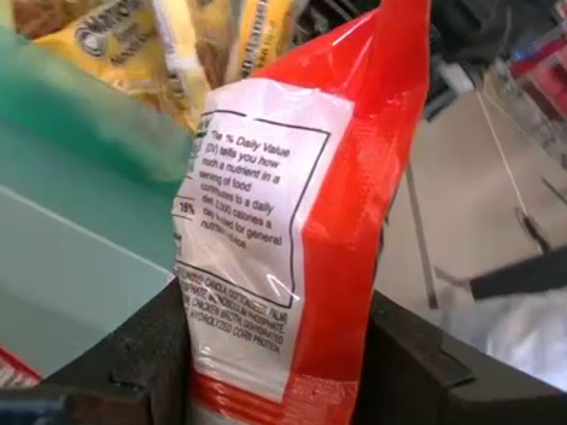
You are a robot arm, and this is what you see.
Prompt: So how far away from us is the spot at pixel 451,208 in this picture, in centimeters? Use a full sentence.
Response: The camera is separated from the spot at pixel 451,208 by 303.0cm.

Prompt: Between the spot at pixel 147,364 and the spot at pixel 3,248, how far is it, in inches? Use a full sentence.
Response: The straight-line distance between the spot at pixel 3,248 and the spot at pixel 147,364 is 8.2in.

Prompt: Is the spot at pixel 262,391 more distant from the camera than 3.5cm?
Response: yes

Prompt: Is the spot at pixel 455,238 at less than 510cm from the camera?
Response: yes

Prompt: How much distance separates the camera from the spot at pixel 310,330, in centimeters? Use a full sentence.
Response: The distance from the camera to the spot at pixel 310,330 is 7.2cm.

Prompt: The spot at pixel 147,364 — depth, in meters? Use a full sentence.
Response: Looking through the camera, the spot at pixel 147,364 is about 0.063m away.

